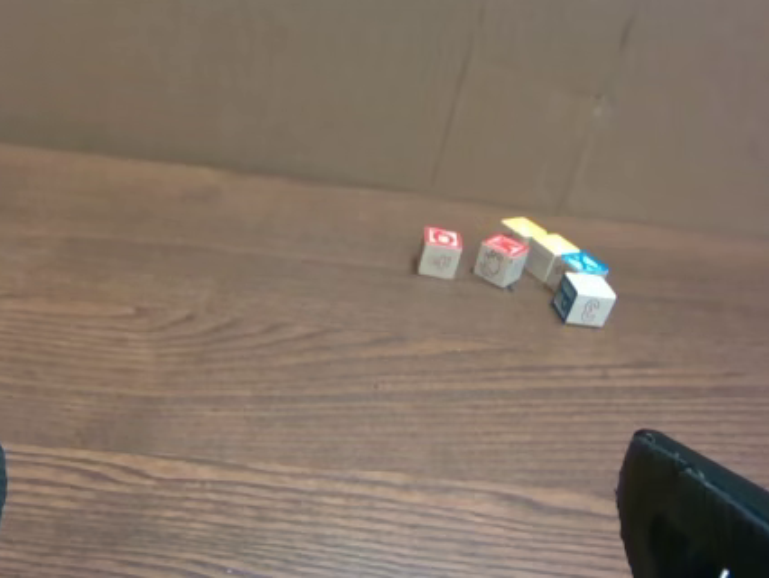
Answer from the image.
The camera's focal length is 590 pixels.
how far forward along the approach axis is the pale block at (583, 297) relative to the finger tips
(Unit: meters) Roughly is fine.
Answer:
about 0.31 meters
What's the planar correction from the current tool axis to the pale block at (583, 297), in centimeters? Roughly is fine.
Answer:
right by 21 centimeters, down by 15 centimeters
